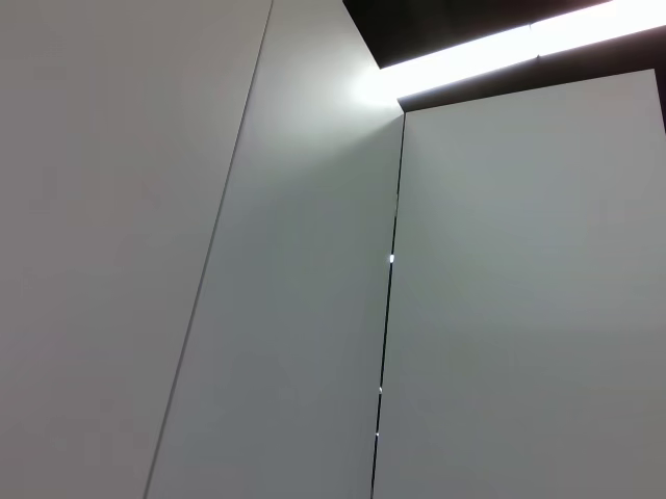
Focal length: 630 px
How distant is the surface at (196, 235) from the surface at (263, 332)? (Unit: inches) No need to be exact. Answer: 5 in or so.
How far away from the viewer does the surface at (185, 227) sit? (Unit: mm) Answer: The surface at (185, 227) sits about 552 mm away.
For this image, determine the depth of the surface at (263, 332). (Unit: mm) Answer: Close to 646 mm.
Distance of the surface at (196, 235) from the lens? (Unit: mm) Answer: Around 563 mm.
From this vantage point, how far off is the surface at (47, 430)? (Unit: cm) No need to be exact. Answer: Its depth is about 41 cm.
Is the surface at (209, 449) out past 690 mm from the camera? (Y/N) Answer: N
